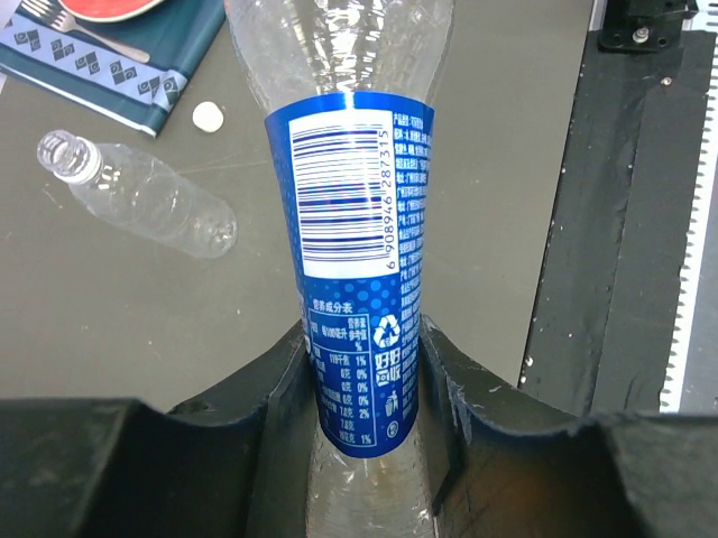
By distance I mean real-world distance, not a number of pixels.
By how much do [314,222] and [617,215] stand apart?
39.7 cm

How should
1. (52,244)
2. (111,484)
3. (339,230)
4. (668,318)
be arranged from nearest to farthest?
1. (111,484)
2. (339,230)
3. (668,318)
4. (52,244)

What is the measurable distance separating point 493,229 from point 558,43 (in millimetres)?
207

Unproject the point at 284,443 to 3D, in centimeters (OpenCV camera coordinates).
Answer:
(-1.4, 3.1, 7.7)

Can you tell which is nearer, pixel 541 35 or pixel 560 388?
pixel 560 388

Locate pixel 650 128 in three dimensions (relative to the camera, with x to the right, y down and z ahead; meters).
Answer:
(0.269, -0.133, 0.409)

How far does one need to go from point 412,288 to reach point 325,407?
34mm

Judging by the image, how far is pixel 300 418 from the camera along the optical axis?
91 mm

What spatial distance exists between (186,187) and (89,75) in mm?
307

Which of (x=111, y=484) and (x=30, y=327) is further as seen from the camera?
(x=30, y=327)

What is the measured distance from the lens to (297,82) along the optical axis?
8.7cm

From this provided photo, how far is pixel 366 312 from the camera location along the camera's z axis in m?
0.091

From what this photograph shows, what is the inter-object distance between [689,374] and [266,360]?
40.9 centimetres

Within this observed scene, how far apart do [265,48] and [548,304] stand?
1.221 ft

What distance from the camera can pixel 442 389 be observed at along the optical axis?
90 mm

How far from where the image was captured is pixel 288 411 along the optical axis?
0.268 ft

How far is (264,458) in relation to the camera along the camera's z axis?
66 millimetres

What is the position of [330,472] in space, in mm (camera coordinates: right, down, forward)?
(-8, 48, 104)

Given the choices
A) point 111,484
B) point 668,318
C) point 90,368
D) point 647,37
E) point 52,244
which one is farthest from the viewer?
point 52,244

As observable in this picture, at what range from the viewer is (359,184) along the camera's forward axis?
86 millimetres

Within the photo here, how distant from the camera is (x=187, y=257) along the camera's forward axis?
482 mm

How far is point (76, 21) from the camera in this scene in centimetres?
56.4
